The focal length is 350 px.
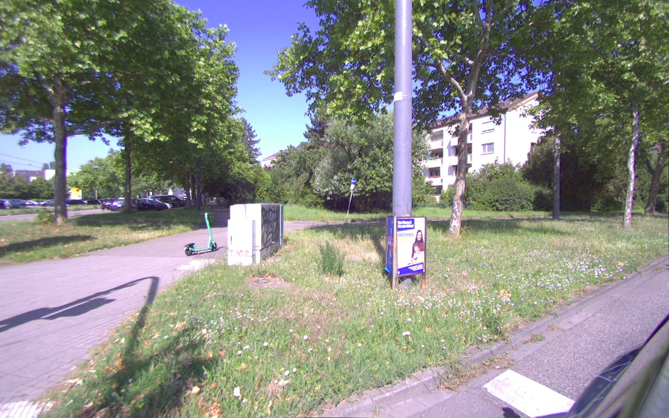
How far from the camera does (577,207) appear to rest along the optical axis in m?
40.9

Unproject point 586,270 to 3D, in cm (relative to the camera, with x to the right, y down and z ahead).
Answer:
(462, 114, 623)

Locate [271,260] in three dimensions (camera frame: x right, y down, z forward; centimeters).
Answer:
(-150, 137, 894)

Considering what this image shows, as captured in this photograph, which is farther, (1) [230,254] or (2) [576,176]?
(2) [576,176]

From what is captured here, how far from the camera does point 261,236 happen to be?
28.1 ft

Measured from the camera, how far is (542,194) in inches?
1476

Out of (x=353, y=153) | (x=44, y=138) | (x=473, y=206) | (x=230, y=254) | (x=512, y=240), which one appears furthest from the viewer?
(x=473, y=206)

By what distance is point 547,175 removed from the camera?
128 feet

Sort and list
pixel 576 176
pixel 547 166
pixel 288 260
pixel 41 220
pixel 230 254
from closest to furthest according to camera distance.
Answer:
pixel 288 260 < pixel 230 254 < pixel 41 220 < pixel 576 176 < pixel 547 166

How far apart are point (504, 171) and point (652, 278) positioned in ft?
115

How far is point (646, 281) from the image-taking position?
686cm

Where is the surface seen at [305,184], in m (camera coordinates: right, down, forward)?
(-2.50, -2.01, 35.26)

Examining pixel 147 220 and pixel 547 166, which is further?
pixel 547 166

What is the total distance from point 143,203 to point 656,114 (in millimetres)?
42156

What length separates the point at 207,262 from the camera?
874 cm

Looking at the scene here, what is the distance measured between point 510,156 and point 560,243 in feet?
103

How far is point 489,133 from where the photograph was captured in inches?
1798

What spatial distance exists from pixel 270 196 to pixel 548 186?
31.1m

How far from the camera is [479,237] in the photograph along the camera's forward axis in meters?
11.7

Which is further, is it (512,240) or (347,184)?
(347,184)

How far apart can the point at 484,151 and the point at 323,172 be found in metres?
27.4

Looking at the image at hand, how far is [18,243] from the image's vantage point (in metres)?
11.4

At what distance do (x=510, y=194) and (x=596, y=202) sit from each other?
16.7 m
